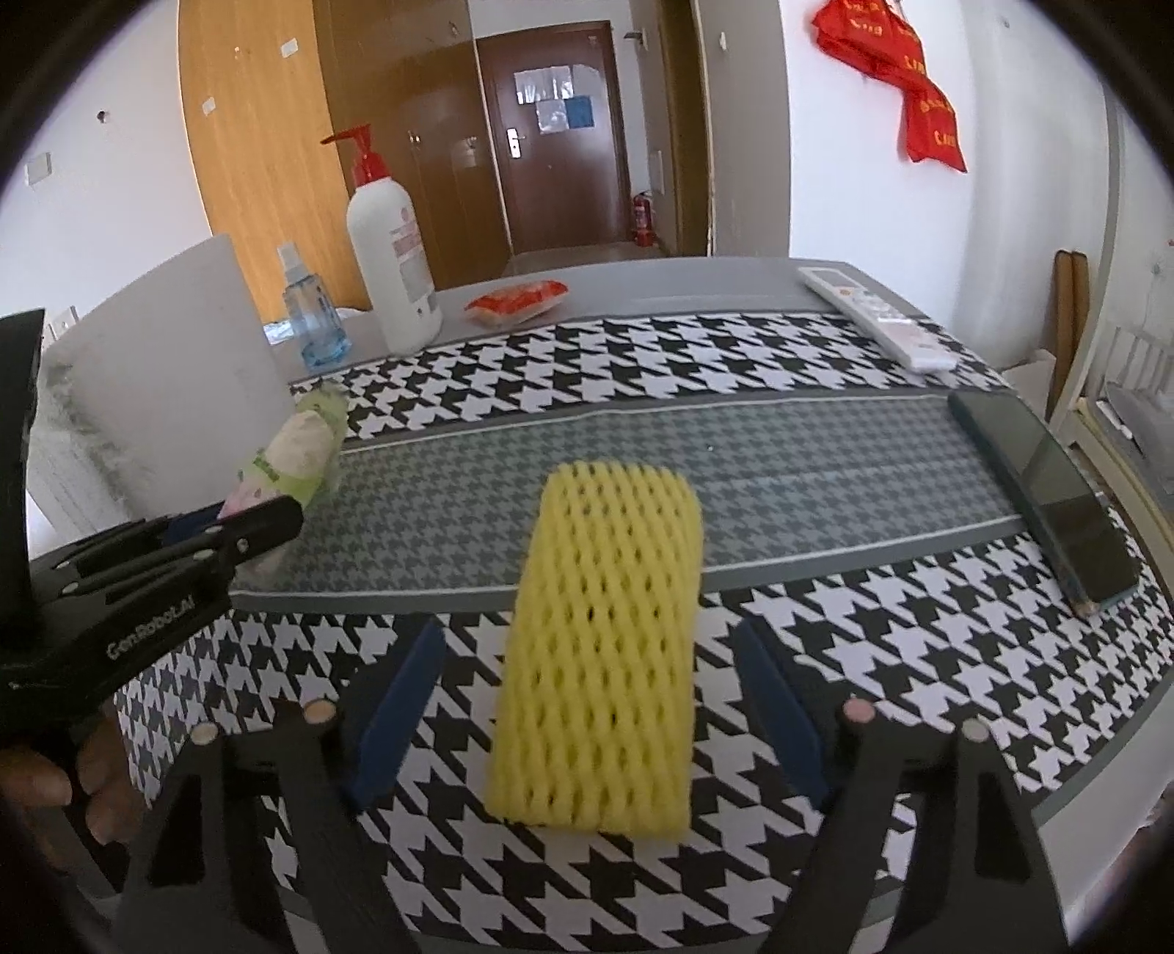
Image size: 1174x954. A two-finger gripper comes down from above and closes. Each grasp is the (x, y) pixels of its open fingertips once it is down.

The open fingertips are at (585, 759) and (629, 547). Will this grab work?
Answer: No

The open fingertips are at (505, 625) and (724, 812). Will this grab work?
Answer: Yes

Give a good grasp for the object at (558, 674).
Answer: [[497, 641], [729, 655]]

